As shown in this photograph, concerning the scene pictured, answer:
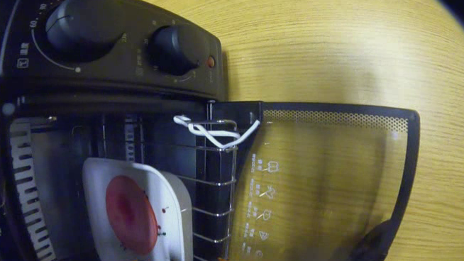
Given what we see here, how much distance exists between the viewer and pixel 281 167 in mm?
194

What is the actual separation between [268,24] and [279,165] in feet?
0.495

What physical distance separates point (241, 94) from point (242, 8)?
0.107 m

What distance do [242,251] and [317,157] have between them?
0.130 meters

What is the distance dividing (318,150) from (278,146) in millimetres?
35

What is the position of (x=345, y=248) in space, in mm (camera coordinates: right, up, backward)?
(115, -115, -166)

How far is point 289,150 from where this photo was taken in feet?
0.627

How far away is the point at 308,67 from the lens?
0.185 metres

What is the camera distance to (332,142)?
0.581ft

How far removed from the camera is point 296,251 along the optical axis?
0.183 meters

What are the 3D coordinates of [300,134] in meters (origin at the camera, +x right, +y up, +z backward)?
(0.058, -0.002, -0.188)

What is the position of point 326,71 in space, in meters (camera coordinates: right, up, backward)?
(0.084, 0.060, -0.179)

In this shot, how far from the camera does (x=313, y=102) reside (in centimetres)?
18.3

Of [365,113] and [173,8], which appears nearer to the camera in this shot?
[365,113]

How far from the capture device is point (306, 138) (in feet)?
0.610

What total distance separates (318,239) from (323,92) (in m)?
0.148

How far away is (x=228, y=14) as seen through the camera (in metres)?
0.211

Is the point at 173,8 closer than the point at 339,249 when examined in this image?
No

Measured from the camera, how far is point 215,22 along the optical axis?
216 millimetres

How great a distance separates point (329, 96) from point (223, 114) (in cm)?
9.3
